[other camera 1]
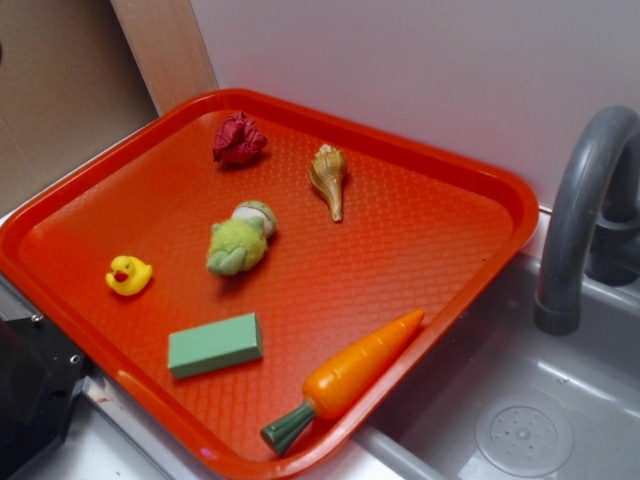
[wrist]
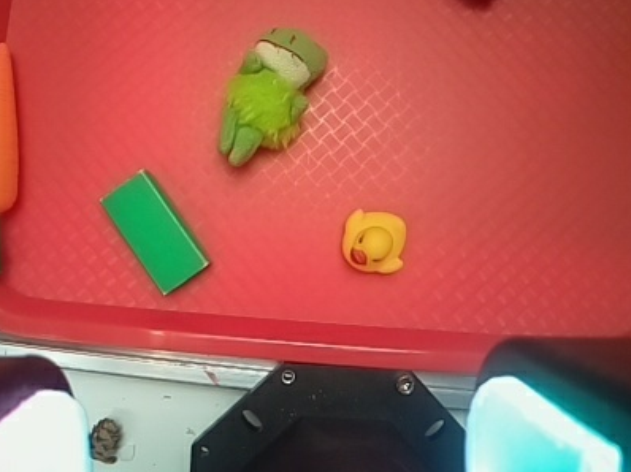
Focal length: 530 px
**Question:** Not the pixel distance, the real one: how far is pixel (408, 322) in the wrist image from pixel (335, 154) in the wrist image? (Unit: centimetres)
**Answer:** ~9.8 cm

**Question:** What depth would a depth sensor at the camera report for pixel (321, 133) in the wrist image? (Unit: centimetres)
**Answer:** 28.6 cm.

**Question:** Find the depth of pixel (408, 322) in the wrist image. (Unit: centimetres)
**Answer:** 28.7 cm or so.

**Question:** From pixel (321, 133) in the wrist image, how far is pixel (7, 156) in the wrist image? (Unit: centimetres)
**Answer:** The distance is about 17.2 cm.

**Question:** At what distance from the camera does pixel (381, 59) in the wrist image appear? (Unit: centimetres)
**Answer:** Depth: 28.9 cm.

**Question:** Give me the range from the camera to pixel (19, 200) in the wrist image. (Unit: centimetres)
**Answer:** 27.5 cm, roughly.

